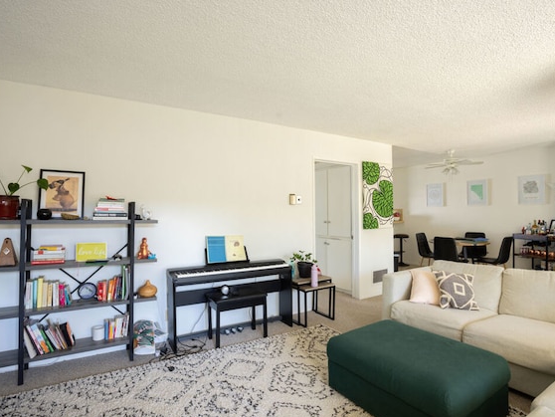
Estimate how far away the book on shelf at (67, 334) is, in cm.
272.9
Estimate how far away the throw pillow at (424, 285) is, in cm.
311.3
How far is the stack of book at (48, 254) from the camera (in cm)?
264.8
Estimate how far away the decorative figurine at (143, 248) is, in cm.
305.5
